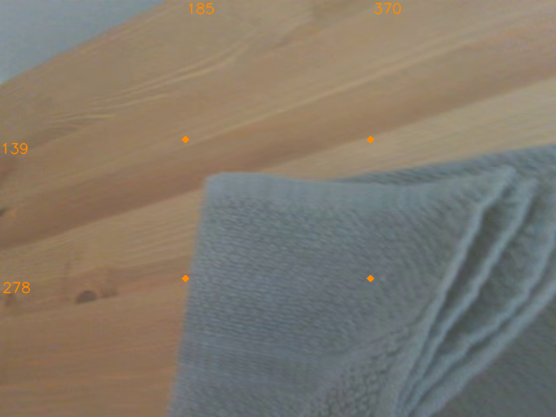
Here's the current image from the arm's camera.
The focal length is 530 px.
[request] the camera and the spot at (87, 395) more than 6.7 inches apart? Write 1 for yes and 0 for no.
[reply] 1
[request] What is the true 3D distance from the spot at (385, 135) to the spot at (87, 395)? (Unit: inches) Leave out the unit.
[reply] 9.0
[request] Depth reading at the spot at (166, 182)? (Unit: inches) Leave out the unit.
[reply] 13.6
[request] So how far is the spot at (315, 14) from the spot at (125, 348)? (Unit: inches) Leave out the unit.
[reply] 9.1
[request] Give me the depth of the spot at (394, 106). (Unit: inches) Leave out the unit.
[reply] 11.1
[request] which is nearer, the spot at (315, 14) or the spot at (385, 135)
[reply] spot at (385, 135)
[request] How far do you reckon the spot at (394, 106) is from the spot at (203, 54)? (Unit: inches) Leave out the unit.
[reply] 5.9
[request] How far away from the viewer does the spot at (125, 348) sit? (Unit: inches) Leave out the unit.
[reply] 12.5
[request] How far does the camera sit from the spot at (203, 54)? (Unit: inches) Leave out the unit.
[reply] 14.4
